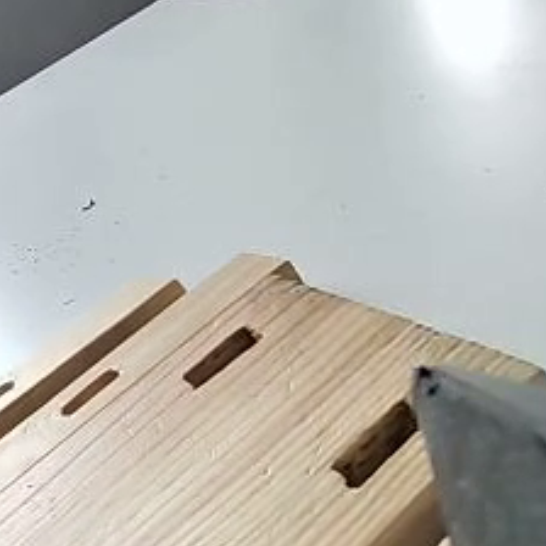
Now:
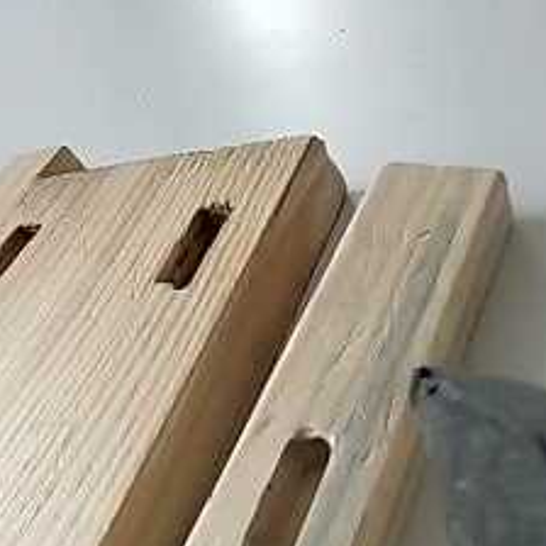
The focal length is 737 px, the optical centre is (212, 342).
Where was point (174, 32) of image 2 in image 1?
[378, 136]
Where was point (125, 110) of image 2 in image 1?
[319, 213]
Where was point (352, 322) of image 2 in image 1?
out of view
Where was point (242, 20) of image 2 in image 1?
[448, 143]
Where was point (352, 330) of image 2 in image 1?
out of view
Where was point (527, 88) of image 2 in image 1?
out of view
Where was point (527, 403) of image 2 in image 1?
on the gripper
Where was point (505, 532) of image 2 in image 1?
on the gripper
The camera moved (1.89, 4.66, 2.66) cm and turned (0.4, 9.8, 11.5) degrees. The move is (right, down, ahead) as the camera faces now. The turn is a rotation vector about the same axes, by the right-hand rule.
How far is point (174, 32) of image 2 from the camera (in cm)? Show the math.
Same point in image 1: (378, 136)
Lens distortion: small
Without the rotation = (378, 136) rotated by (-0.4, -9.8, -11.5) degrees = (207, 129)
Parallax in y = 129 - 32 = 97 px
Pixels from centre = 129 - 342 = -213 px
Depth = (focal length · move down - pixels from centre · move ahead) / parallax = (737 · 4.66 - (-213) · 2.66) / 97 = (3434.42 - (-566.58)) / 97 = 4001 / 97 = 41.2 cm
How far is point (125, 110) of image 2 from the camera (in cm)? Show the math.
Same point in image 1: (319, 213)
Lens distortion: small
Without the rotation = (319, 213) rotated by (-0.4, -9.8, -11.5) degrees = (166, 213)
Parallax in y = 213 - 110 = 103 px
Pixels from centre = 213 - 342 = -129 px
Depth = (focal length · move down - pixels from centre · move ahead) / parallax = (737 · 4.66 - (-129) · 2.66) / 103 = (3434.42 - (-343.14)) / 103 = 3777.56 / 103 = 36.7 cm
